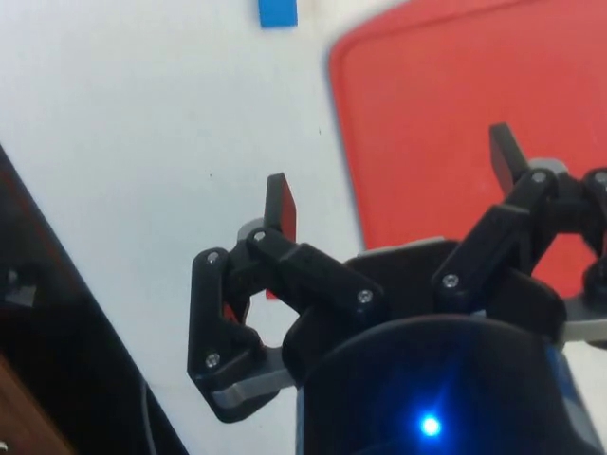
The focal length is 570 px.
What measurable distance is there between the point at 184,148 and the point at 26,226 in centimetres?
31.2

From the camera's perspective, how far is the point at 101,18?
0.468 m

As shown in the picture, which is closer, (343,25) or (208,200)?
(343,25)

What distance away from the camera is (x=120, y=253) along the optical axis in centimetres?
61.7

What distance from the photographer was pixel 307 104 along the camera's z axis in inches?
20.17

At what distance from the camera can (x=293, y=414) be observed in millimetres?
793

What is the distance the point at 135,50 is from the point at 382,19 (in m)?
0.205

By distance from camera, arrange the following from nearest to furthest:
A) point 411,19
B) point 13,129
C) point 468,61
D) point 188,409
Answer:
point 411,19
point 468,61
point 13,129
point 188,409

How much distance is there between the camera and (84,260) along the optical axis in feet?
2.044

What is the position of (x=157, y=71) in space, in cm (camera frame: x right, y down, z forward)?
(-12.6, -14.2, 49.5)

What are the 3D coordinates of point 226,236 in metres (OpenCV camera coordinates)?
(-0.083, -0.001, 0.603)

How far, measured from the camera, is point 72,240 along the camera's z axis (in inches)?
23.89

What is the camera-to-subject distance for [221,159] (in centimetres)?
54.7

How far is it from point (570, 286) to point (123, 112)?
0.501 meters

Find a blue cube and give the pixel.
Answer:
[276,12]

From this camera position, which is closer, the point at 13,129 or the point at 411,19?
the point at 411,19

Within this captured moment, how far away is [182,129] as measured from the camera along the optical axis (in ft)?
1.731

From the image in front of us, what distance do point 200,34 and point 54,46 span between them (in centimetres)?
12.3
